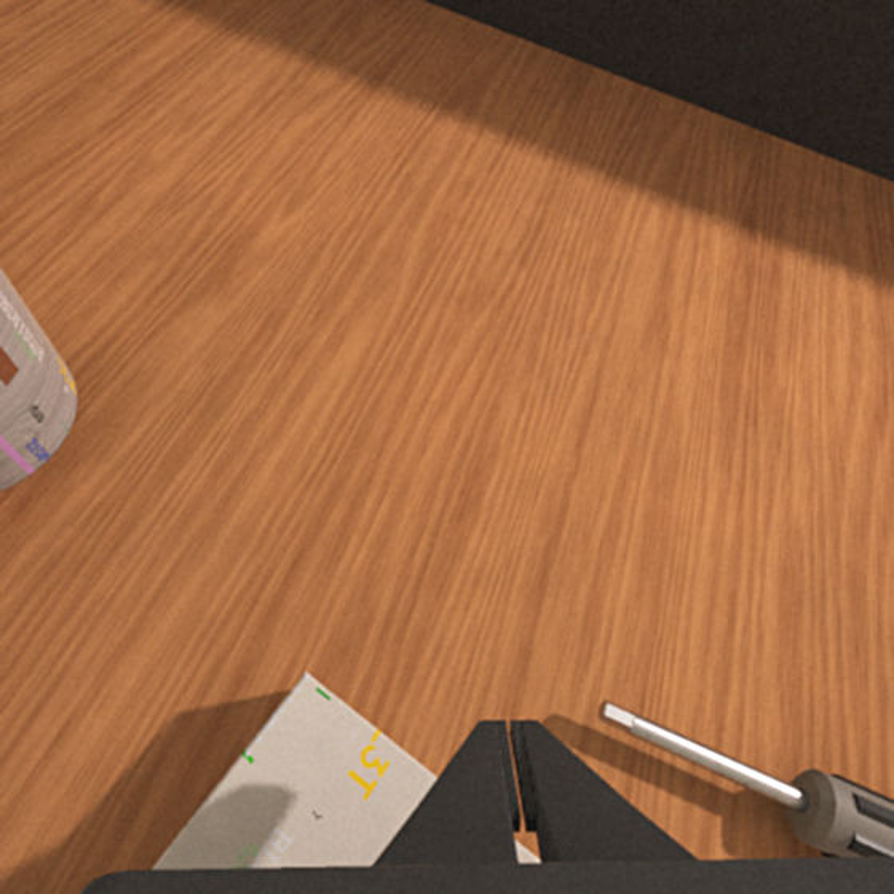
For the fingertips to be even with the screwdriver, the arm must advance 4.1 cm.
Aiming the end effector at the screwdriver requires, in the camera image, a move down.
The point at (131, 660) is located 13.0 cm from the end effector's fingertips.
Along the gripper's pointing direction, the point at (642, 403) lies ahead of the fingertips by 16.1 cm.
The point at (701, 628) lies roughly 12.9 cm from the fingertips.
In its own frame, the gripper should go toward the point at (642, 403) by 8.2 cm to the right and 4.3 cm up.
